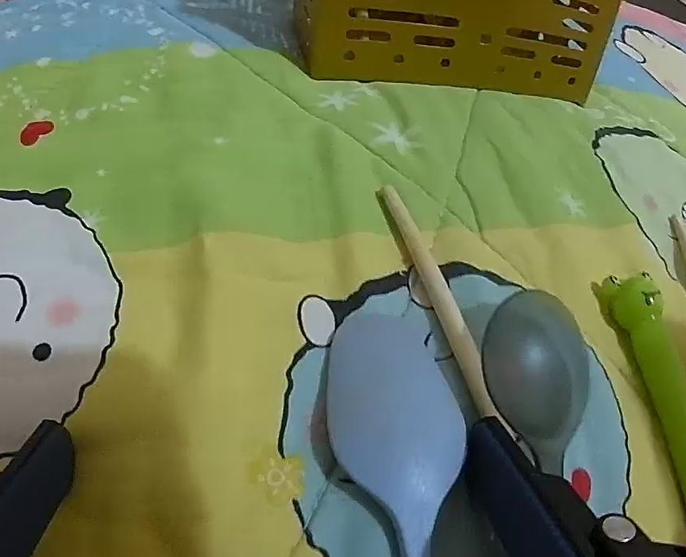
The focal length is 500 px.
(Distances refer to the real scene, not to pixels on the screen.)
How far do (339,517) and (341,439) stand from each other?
18 millimetres

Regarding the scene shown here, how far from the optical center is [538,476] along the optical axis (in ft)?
0.293

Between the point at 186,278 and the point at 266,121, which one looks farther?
the point at 266,121

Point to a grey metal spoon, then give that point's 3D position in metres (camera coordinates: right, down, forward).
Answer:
[537, 359], at (0.052, 0.021, 0.123)

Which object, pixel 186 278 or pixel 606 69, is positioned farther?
pixel 606 69

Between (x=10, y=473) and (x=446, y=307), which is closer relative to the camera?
(x=10, y=473)

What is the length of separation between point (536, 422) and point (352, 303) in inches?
2.34

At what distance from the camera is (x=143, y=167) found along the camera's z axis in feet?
0.512

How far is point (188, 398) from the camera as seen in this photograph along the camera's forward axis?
0.370 feet

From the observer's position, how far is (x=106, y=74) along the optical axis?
0.608 ft

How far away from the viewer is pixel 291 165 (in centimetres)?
16.6

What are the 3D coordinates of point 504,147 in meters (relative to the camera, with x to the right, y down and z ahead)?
(0.066, -0.052, 0.190)

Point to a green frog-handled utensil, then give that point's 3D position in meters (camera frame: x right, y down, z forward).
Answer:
[662,372], at (0.100, 0.028, 0.130)

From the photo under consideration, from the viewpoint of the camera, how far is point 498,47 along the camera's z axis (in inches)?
8.12

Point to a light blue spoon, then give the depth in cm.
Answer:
(391, 411), 11.3 cm

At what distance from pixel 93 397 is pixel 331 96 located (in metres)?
0.147

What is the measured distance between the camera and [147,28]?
21.0 centimetres

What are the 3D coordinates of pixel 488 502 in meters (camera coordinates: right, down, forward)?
(0.034, 0.049, 0.100)

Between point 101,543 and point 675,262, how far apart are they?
0.701ft

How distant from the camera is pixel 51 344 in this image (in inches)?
4.49
